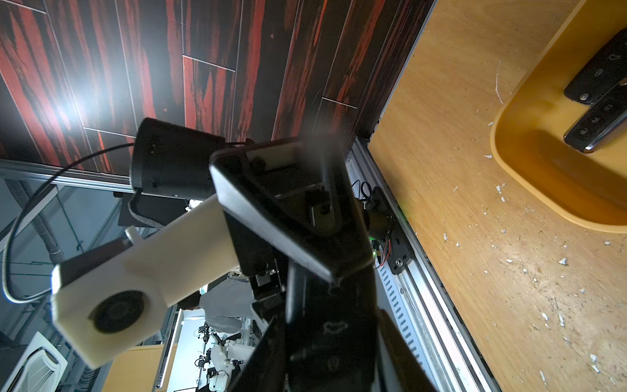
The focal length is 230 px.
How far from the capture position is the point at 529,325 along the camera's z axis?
0.848 feet

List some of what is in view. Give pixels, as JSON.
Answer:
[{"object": "car key", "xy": [331, 342]}]

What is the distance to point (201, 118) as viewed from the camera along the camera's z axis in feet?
2.04

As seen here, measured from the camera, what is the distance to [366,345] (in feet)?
0.24

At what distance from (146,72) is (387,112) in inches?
22.73

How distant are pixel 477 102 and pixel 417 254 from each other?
26.2cm

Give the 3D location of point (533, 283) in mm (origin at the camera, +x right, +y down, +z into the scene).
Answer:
(257, 96, 258)

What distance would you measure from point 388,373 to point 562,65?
0.33m

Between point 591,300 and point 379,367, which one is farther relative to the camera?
point 591,300

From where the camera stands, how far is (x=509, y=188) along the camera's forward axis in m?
0.29

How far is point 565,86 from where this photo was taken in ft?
0.77

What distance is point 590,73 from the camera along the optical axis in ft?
0.71

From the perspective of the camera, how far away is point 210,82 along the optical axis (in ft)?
1.87

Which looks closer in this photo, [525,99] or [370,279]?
[370,279]

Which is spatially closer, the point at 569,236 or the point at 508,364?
the point at 569,236

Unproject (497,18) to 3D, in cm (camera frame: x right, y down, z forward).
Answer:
(27.9, -25.1, 33.3)

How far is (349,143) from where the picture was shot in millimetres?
748

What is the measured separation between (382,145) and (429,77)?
179 mm
